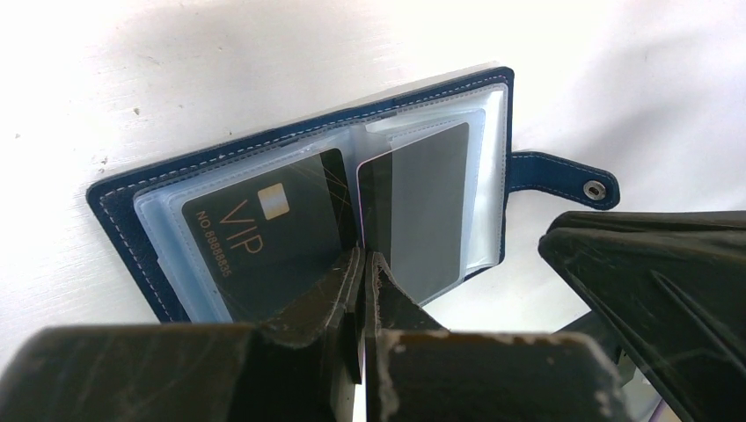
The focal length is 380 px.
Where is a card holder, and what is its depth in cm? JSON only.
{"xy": [223, 258], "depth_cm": 12.9}
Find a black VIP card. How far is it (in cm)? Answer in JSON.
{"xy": [270, 224], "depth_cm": 13.2}
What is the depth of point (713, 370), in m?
0.12
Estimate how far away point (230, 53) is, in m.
0.11
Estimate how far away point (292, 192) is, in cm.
13.2
